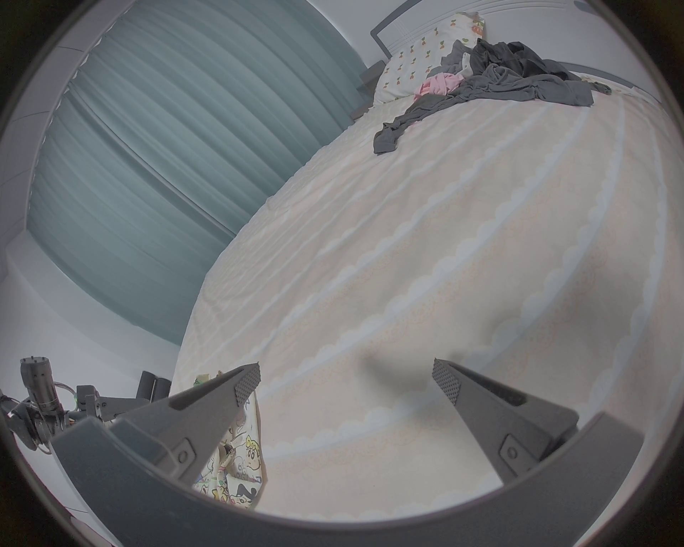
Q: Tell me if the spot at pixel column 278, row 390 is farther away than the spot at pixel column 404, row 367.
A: yes
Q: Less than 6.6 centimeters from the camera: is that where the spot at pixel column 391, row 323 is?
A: no
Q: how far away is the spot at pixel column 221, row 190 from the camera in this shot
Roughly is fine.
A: around 115 centimeters
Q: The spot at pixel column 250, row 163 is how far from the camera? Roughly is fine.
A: around 113 centimeters
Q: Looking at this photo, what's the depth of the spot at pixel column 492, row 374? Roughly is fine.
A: around 9 centimeters
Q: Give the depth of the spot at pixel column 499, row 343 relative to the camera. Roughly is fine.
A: around 10 centimeters
